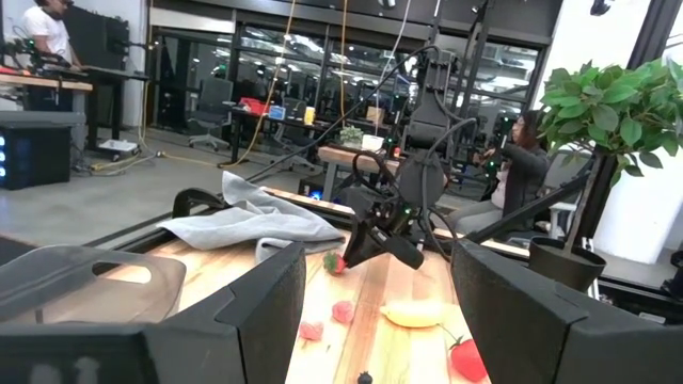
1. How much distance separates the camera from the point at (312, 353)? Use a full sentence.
The camera is separated from the point at (312, 353) by 15.1 in.
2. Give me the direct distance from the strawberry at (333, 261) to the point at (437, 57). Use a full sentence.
Going straight from the strawberry at (333, 261) to the point at (437, 57) covers 15.6 in.
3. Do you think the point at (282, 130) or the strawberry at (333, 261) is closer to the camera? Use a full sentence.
Weighing the point at (282, 130) against the strawberry at (333, 261) for camera distance, the nearer is the strawberry at (333, 261).
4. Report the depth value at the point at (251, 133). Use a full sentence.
From the viewpoint of this photo, the point at (251, 133) is 199.4 in away.
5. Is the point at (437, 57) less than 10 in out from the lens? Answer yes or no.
no
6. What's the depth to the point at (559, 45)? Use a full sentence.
The point at (559, 45) lies at roughly 153.9 in from the camera.
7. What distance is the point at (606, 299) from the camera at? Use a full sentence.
The point at (606, 299) sits 28.4 in from the camera.
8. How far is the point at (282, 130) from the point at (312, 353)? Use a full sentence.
The segment joining the point at (282, 130) and the point at (312, 353) has a length of 190.7 in.
